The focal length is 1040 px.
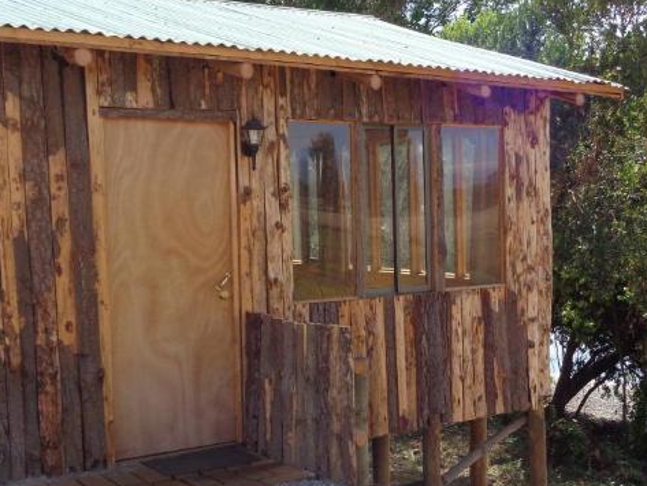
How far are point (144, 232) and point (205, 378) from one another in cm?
101

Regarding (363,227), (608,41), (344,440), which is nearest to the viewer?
(344,440)

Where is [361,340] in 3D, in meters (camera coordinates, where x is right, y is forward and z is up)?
(0.27, 7.20, -0.67)

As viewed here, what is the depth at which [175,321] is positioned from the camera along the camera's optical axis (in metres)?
6.62

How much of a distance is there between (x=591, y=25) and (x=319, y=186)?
363 inches

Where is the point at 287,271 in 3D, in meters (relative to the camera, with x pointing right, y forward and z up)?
(-0.22, 6.89, -0.19)

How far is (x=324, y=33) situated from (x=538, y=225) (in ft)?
7.31

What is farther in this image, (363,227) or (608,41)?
(608,41)

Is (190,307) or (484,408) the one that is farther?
(484,408)

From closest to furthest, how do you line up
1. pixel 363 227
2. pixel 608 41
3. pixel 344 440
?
pixel 344 440, pixel 363 227, pixel 608 41

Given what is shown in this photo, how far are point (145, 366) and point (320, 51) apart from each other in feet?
7.37

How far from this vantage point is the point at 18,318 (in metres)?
6.01

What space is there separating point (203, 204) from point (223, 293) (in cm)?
58

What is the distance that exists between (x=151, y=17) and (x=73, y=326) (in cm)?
228

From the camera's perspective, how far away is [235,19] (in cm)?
823

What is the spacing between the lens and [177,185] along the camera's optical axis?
656 cm

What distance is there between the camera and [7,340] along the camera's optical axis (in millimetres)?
5992

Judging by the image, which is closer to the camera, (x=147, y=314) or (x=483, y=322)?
(x=147, y=314)

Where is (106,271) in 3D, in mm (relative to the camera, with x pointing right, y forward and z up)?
(-1252, 6289, -172)

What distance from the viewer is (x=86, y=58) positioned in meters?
5.98

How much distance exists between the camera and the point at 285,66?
671 centimetres

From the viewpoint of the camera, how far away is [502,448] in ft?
47.7

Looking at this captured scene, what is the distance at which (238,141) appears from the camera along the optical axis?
21.9 feet
